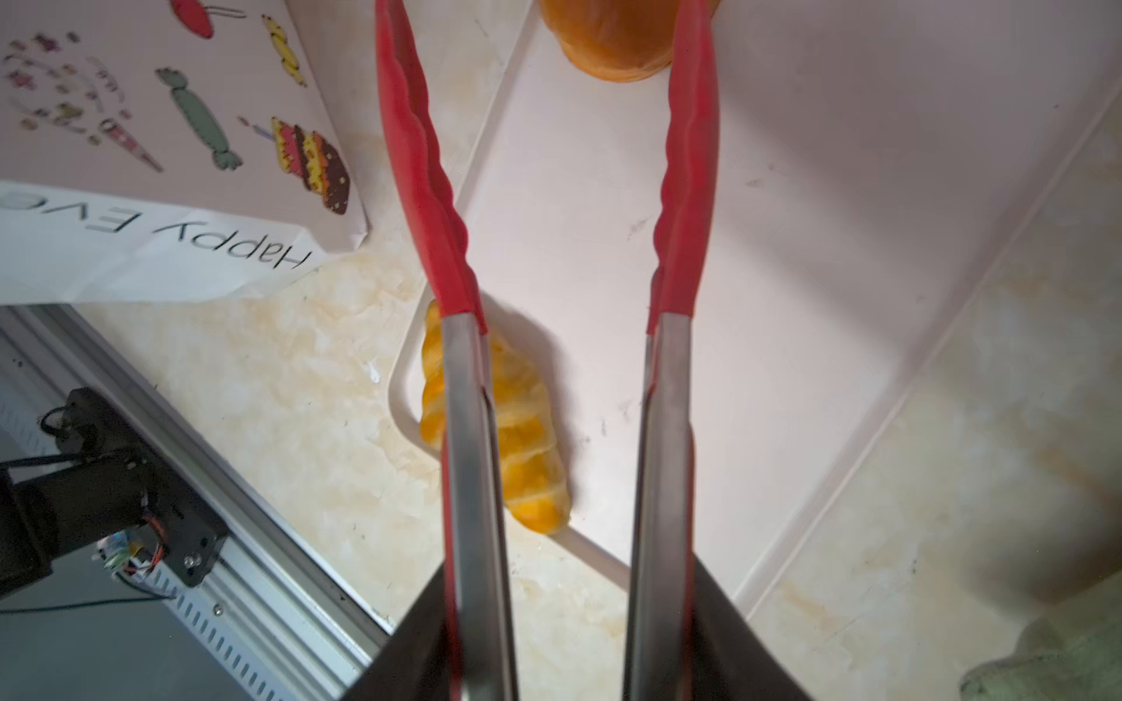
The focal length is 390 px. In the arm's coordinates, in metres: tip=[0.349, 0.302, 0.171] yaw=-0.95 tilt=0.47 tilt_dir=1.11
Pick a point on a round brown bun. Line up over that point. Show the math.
Round brown bun: pixel (613, 35)
Where the gripper would land: (567, 568)
Offset right in the picture ≈ -0.004 m
Offset up in the picture ≈ 0.191 m
Picture right, in the arm's axes = (cos(yaw), sin(yaw)) = (cos(-0.95), sin(-0.95)) = (0.582, -0.813)
Picture up, in the arm's axes = (-sin(yaw), cos(yaw)) = (0.813, 0.582)
Move = offset right × picture right + offset up × picture up = -0.004 × (0.582, -0.813) + 0.191 × (0.813, 0.582) = (0.153, 0.114) m
Goal = tip + move = (0.349, 0.302) + (0.153, 0.114) = (0.502, 0.416) m
Distance to move = √(0.153² + 0.114²) = 0.191 m
Lined up before moving (within 0.02 m)? 0.191 ≥ 0.02, so no
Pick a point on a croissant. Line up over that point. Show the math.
Croissant: pixel (535, 490)
Where the gripper would land: (567, 568)
Offset right in the picture ≈ -0.049 m
Offset up in the picture ≈ -0.036 m (measured parallel to the ground, though from here the point appears above the landing spot)
Picture right, in the arm's axes = (cos(yaw), sin(yaw)) = (cos(-0.95), sin(-0.95)) = (0.582, -0.813)
Picture up, in the arm's axes = (-sin(yaw), cos(yaw)) = (0.813, 0.582)
Move = offset right × picture right + offset up × picture up = -0.049 × (0.582, -0.813) + (-0.036) × (0.813, 0.582) = (-0.058, 0.019) m
Goal = tip + move = (0.349, 0.302) + (-0.058, 0.019) = (0.291, 0.321) m
Distance to move = √((-0.058)² + 0.019²) = 0.061 m
Lined up before moving (within 0.02 m)? 0.061 ≥ 0.02, so no
